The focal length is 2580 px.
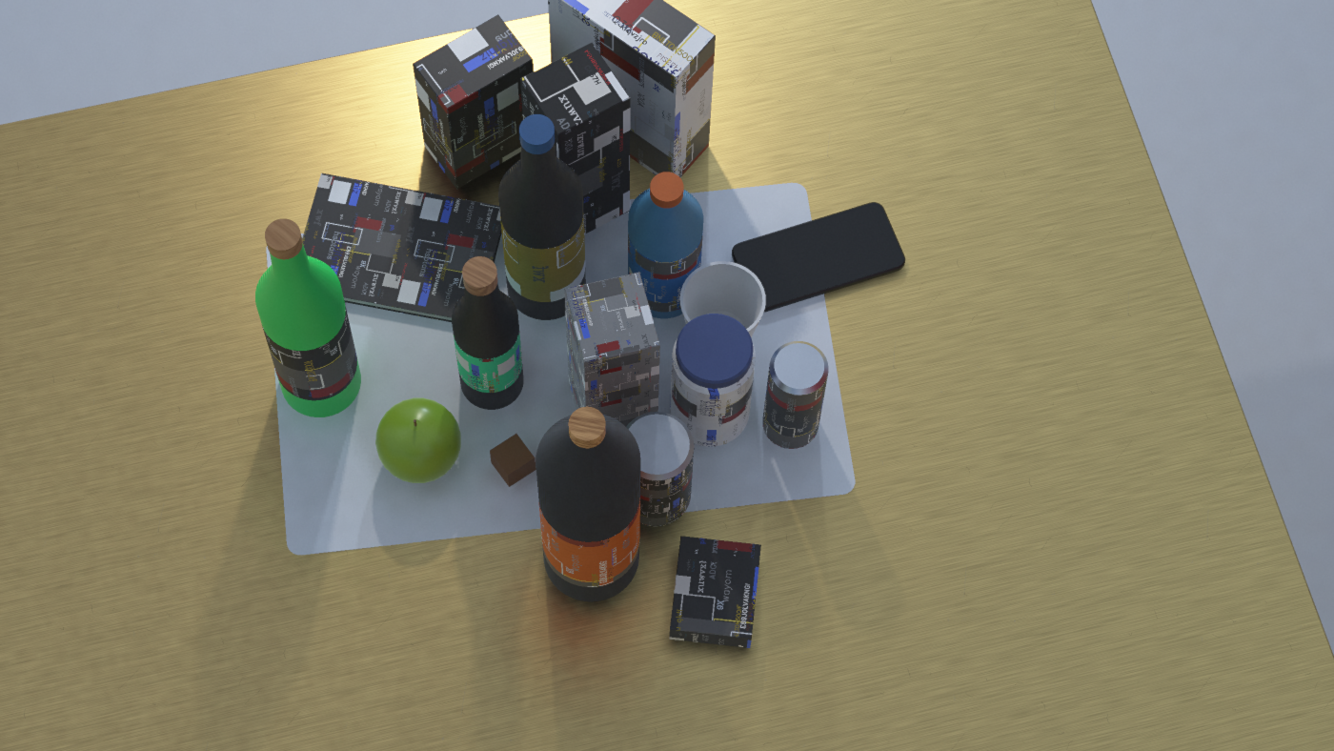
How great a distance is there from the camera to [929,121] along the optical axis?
2562 mm

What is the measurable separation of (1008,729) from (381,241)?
0.754 meters

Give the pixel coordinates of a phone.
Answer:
(822, 254)

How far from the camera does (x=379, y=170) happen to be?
2530 millimetres

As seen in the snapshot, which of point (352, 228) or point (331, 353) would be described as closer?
point (331, 353)

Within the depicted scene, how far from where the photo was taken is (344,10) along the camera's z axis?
134.23 inches

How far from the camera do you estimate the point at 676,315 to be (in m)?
2.467

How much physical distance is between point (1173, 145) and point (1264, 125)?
0.126 m

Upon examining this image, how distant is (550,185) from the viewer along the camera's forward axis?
2.264 m

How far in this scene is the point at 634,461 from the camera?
2.145m

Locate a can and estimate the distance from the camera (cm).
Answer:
(663, 466), 227.3 cm

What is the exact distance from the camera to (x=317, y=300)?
2236 mm

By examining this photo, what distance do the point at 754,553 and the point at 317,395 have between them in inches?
16.81

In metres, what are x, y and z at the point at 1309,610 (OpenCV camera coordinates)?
(0.588, 0.215, 2.357)

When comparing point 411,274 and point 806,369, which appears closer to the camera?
point 806,369

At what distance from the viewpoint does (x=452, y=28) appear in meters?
3.401

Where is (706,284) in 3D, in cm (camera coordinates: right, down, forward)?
(3.7, -8.6, 242.5)

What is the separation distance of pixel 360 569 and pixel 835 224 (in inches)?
22.37

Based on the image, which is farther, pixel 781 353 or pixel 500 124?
pixel 500 124
